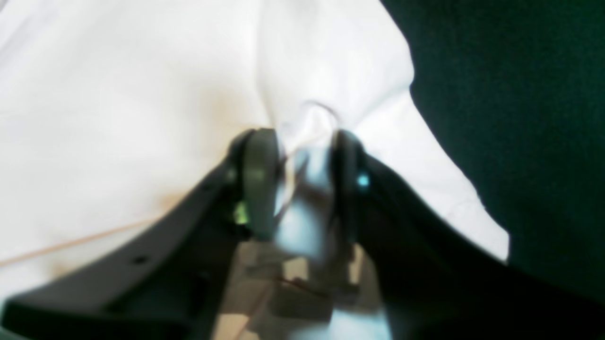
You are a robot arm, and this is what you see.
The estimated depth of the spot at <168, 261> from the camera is 2.3 inches.
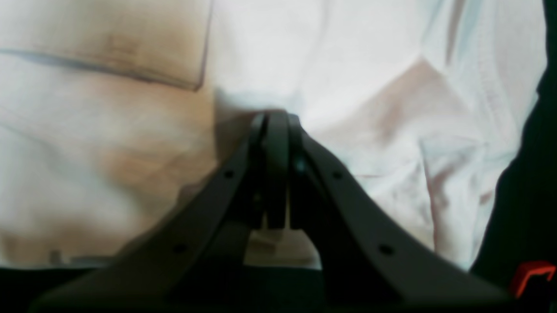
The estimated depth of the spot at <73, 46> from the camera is 3.9 inches.
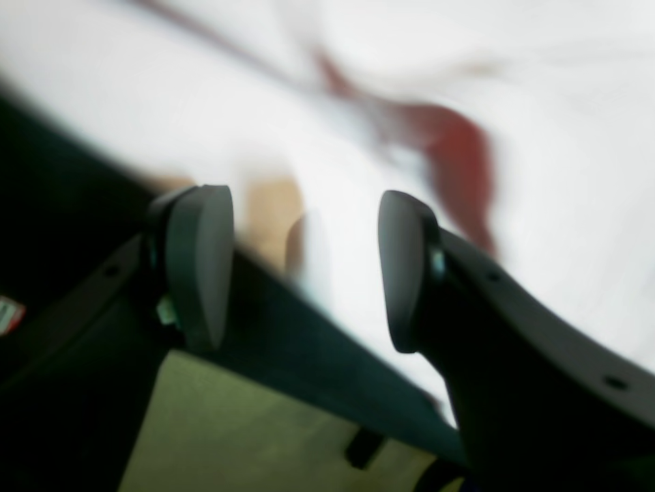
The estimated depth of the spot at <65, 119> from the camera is 5.1 inches.
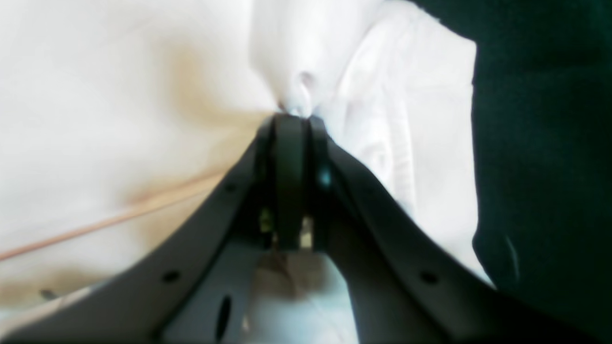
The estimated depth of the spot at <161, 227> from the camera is 4.5 inches.
